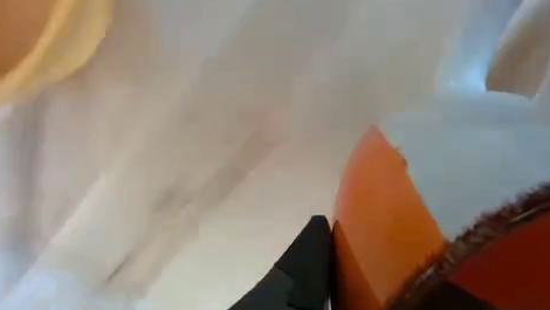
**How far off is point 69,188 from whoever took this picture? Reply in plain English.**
196 mm, roughly.

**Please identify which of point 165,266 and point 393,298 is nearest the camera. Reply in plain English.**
Should be point 393,298.

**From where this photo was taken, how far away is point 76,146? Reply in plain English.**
It's 193 mm away.

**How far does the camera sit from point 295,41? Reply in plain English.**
Roughly 199 mm.

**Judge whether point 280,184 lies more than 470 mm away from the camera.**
No

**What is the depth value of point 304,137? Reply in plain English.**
Estimated at 211 mm.

